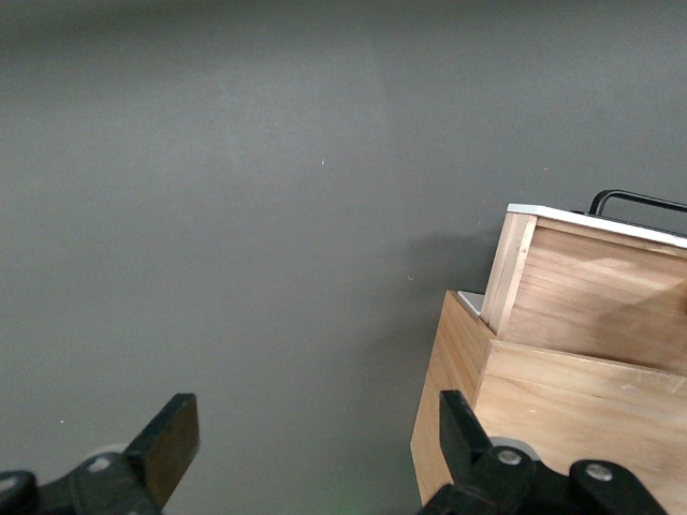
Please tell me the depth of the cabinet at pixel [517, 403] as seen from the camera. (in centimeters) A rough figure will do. 40 centimetres
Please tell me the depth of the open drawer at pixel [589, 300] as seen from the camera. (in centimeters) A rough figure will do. 47 centimetres
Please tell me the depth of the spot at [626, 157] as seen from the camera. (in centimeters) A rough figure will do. 57 centimetres
